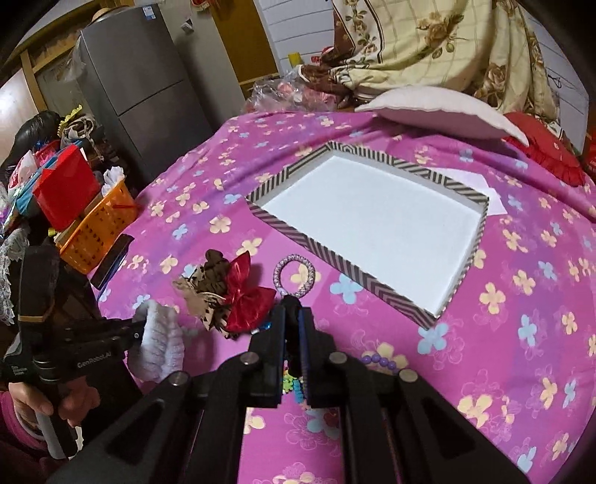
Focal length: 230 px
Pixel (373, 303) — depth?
Estimated at 9.4 inches.
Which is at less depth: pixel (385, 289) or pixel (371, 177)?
The closer one is pixel (385, 289).
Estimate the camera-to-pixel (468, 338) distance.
Maybe 6.9 inches.
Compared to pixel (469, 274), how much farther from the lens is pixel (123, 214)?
About 11.5 inches further away.
